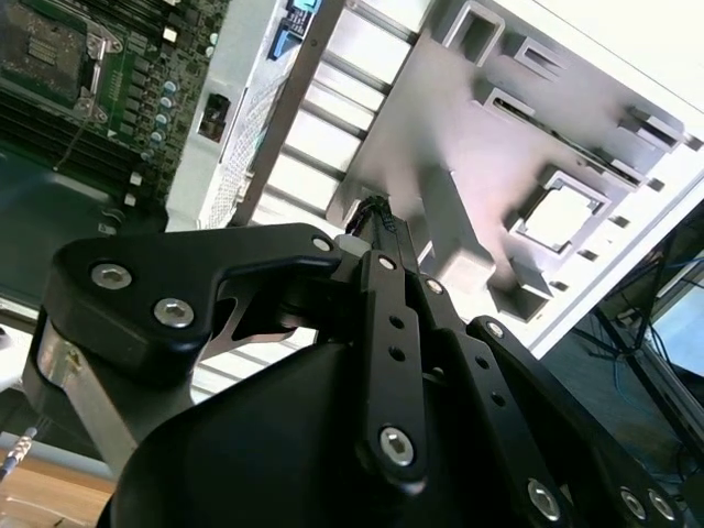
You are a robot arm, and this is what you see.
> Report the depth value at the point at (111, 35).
That's 30.3 cm.
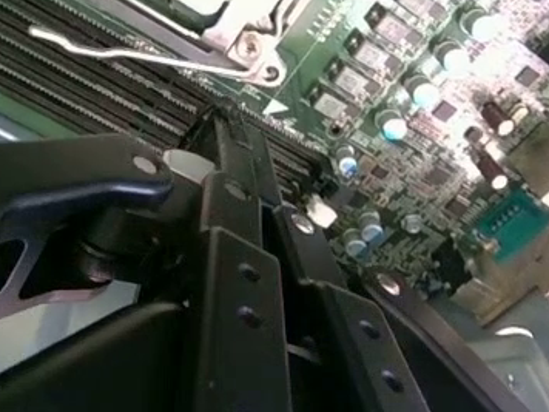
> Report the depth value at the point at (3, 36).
That's 18.6 cm.
